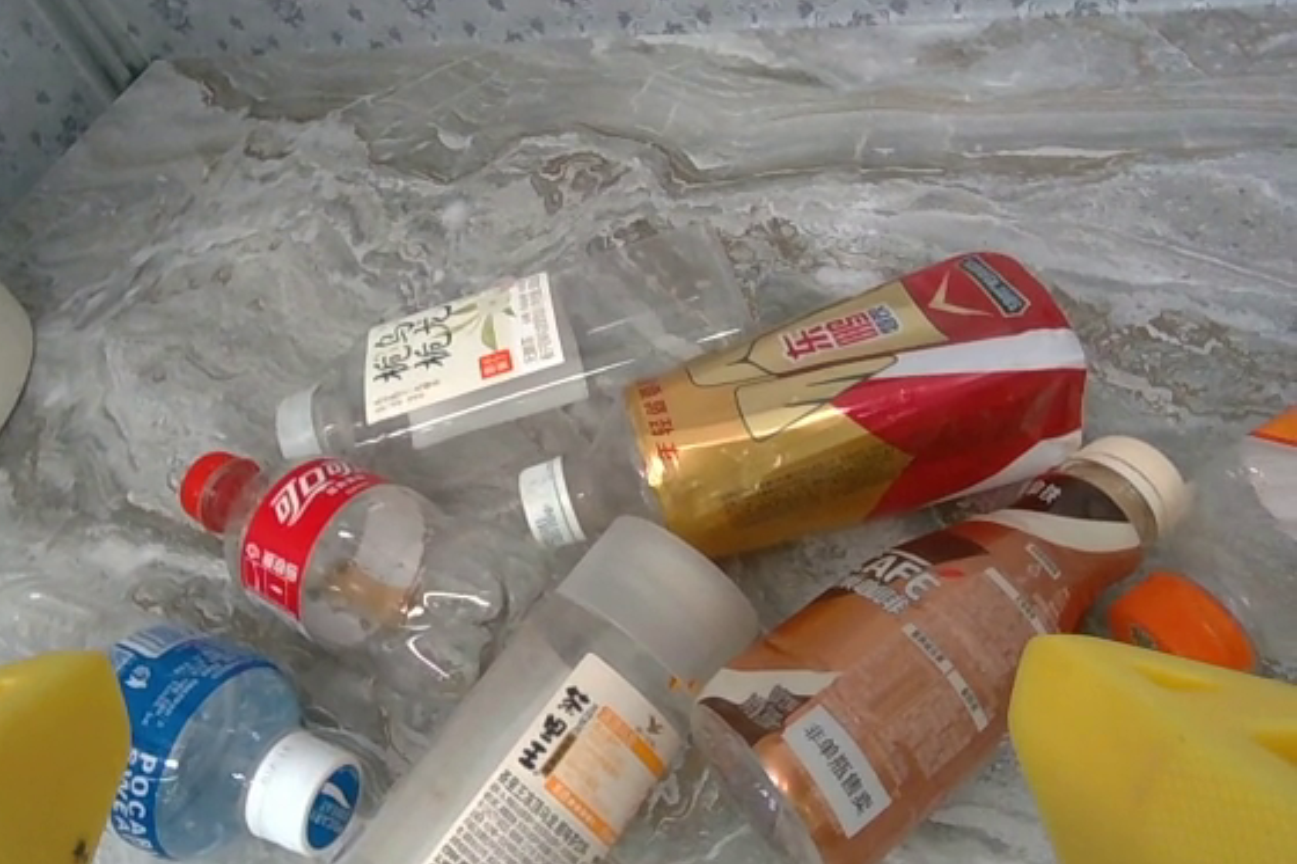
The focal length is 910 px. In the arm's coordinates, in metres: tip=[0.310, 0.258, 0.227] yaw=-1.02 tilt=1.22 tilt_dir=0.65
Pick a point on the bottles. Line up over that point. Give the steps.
Bottles: at (334, 540)
Going straight down, the gripper lands: below the picture
Gap right in the picture: about -0.120 m
Gap up in the picture: about 0.123 m
Picture right, in the arm's axes = (cos(yaw), sin(yaw)) = (cos(-1.02), sin(-1.02)) = (0.523, -0.852)
Picture up, in the arm's axes = (-sin(yaw), cos(yaw)) = (0.852, 0.523)
Move = gap right * picture right + gap up * picture up = -0.120 * (0.523, -0.852) + 0.123 * (0.852, 0.523) = (0.042, 0.167) m
Target = tip + move = (0.310, 0.258) + (0.042, 0.167) = (0.352, 0.425) m
Length of the move = sqrt(0.042^2 + 0.167^2) = 0.172 m
Lined up before moving (within 0.02 m)? 0.172 >= 0.02, so no
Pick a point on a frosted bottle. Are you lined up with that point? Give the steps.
Frosted bottle: at (580, 714)
Going straight down, the gripper lands: below the picture
Gap right in the picture: about -0.040 m
Gap up in the picture: about 0.059 m
Picture right, in the arm's axes = (cos(yaw), sin(yaw)) = (cos(-1.02), sin(-1.02)) = (0.523, -0.852)
Picture up, in the arm's axes = (-sin(yaw), cos(yaw)) = (0.852, 0.523)
Move = gap right * picture right + gap up * picture up = -0.040 * (0.523, -0.852) + 0.059 * (0.852, 0.523) = (0.029, 0.065) m
Target = tip + move = (0.310, 0.258) + (0.029, 0.065) = (0.339, 0.323) m
Length of the move = sqrt(0.029^2 + 0.065^2) = 0.071 m
Lined up (within 0.02 m)? 0.071 >= 0.02, so no
